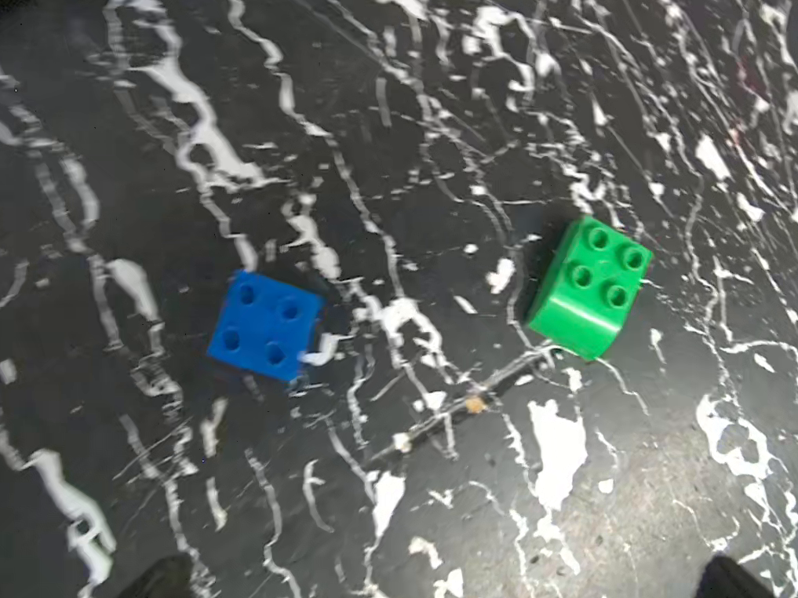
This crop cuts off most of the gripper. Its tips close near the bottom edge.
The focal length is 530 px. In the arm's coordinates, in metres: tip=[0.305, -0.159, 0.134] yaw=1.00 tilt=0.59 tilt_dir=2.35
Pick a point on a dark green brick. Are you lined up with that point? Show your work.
Dark green brick: at (589, 286)
Going straight down, the gripper lands at: (407, 457)
Error right in the image ≈ 0.070 m
Error up in the image ≈ 0.064 m
Image right, in the arm's axes = (cos(yaw), sin(yaw)) = (cos(1.00), sin(1.00)) = (0.540, 0.841)
Image up, in the arm's axes = (-sin(yaw), cos(yaw)) = (-0.841, 0.540)
Move = error right * image right + error up * image up = 0.070 * (0.540, 0.841) + 0.064 * (-0.841, 0.540) = (-0.016, 0.093) m
New position = tip + move = (0.305, -0.159) + (-0.016, 0.093) = (0.289, -0.066) m
Length of the move = sqrt((-0.016)^2 + 0.093^2) = 0.094 m
Lined up (within 0.02 m)? 0.094 >= 0.02, so no
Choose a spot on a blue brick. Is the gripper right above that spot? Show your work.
Blue brick: at (267, 326)
Going straight down, the gripper lands at: (407, 457)
Error right in the image ≈ -0.053 m
Error up in the image ≈ 0.049 m
Image right, in the arm's axes = (cos(yaw), sin(yaw)) = (cos(1.00), sin(1.00)) = (0.540, 0.841)
Image up, in the arm's axes = (-sin(yaw), cos(yaw)) = (-0.841, 0.540)
Move = error right * image right + error up * image up = -0.053 * (0.540, 0.841) + 0.049 * (-0.841, 0.540) = (-0.070, -0.018) m
New position = tip + move = (0.305, -0.159) + (-0.070, -0.018) = (0.235, -0.177) m
Length of the move = sqrt((-0.070)^2 + (-0.018)^2) = 0.072 m
Lined up (within 0.02 m)? 0.072 >= 0.02, so no
